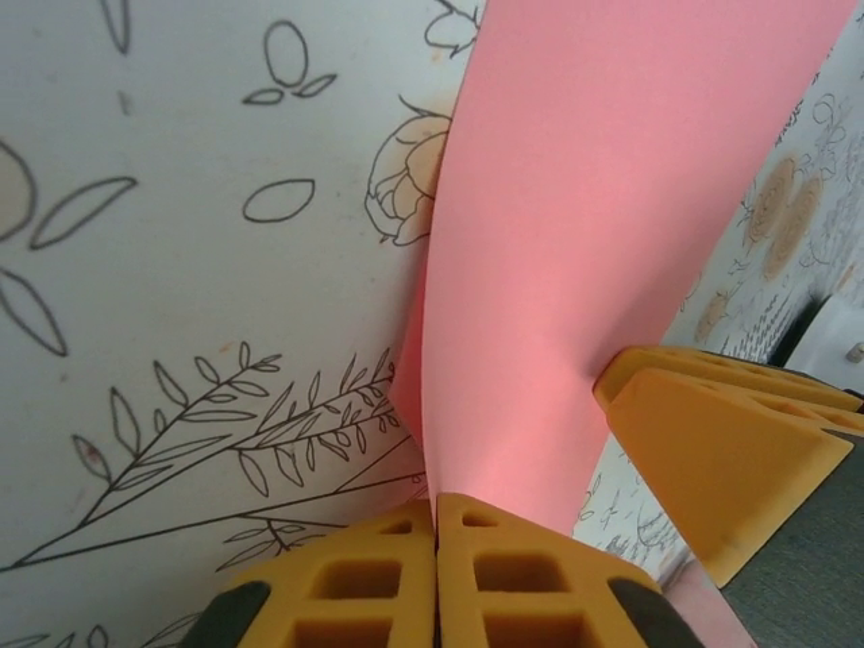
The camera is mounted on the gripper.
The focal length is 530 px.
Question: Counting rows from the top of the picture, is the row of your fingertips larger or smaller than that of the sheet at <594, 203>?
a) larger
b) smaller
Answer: a

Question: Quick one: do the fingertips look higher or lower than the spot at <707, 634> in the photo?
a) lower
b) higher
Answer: b

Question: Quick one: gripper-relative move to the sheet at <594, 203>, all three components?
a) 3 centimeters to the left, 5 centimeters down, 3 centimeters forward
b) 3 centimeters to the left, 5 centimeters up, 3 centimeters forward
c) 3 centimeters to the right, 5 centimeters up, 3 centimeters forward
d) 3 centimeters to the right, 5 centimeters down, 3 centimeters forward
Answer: c

